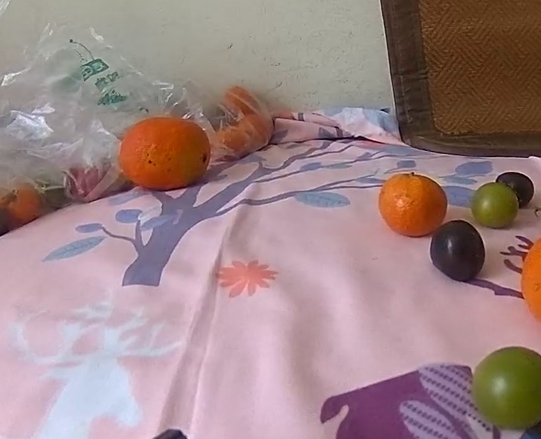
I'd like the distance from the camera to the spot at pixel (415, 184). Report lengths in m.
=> 0.283
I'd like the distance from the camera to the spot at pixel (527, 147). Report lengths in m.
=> 0.438
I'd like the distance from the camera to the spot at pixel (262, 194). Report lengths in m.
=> 0.384
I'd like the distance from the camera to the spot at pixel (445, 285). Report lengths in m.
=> 0.239
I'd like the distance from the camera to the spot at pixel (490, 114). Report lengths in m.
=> 0.506
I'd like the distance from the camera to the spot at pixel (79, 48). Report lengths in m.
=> 0.474
